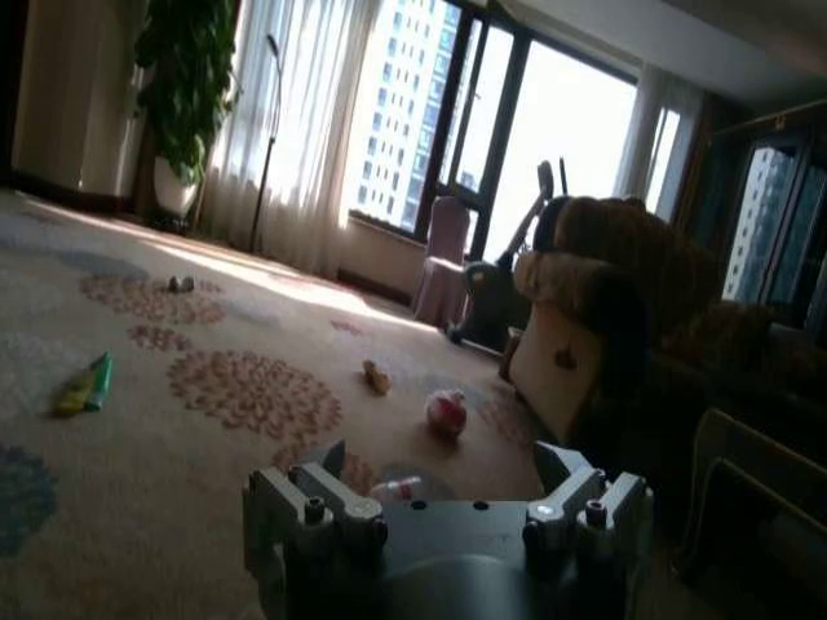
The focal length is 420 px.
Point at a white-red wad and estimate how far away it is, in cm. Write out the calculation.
Pixel: (449, 413)
Edge pixels: (426, 418), (467, 414)
Size in pixels = sqrt((467 - 426)**2 + (418 - 414)**2) = 41 px
Real size ~ 15.7 cm
Distance = focal length * real size / size in pixels = 420 * 15.7 / 41 = 160.8 cm
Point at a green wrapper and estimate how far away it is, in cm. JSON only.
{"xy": [82, 385], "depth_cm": 103.9}
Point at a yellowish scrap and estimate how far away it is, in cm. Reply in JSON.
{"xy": [376, 377], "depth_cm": 178.6}
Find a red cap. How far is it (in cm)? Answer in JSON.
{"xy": [398, 488], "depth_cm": 103.3}
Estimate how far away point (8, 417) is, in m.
0.894
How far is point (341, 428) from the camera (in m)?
1.364
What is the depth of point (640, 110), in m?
4.101
